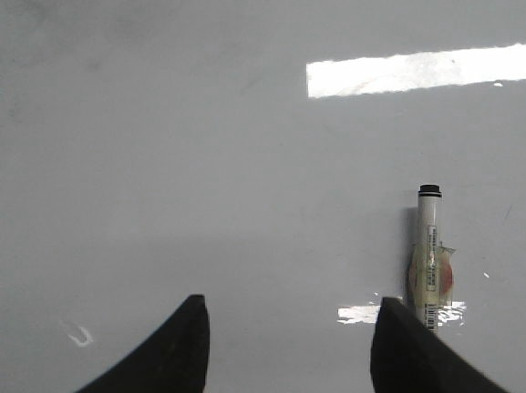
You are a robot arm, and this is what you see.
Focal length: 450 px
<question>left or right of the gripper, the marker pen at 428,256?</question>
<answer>right</answer>
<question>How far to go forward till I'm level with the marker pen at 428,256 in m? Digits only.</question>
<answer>0.175</answer>
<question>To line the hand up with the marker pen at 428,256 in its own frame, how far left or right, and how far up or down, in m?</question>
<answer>right: 0.096; down: 0.072</answer>
